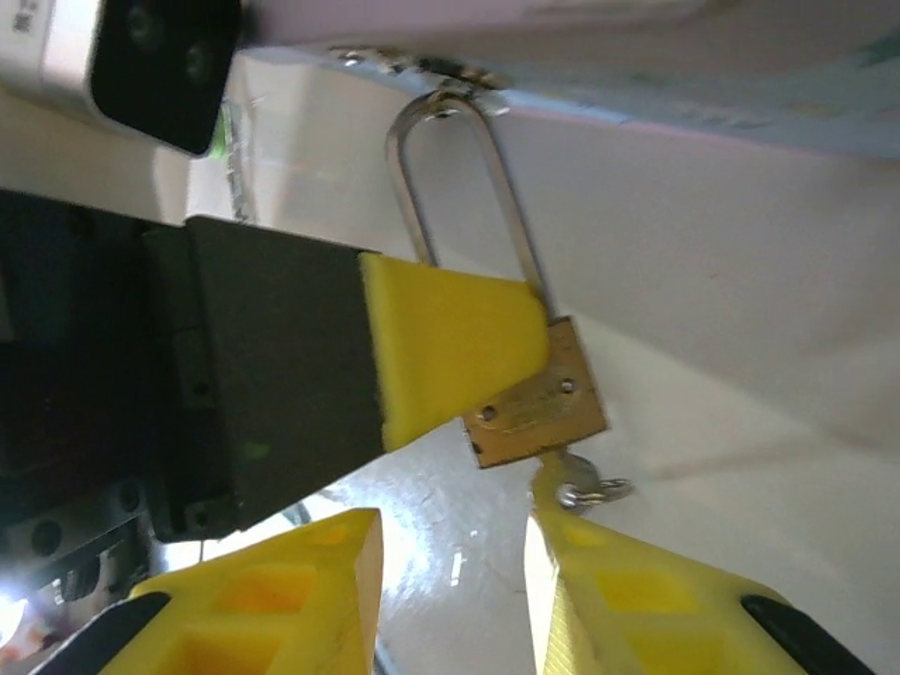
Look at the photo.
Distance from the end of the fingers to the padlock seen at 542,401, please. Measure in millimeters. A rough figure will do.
34
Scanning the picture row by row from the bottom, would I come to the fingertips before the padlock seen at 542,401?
yes
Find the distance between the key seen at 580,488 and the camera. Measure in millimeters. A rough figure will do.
130
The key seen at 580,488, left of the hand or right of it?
right
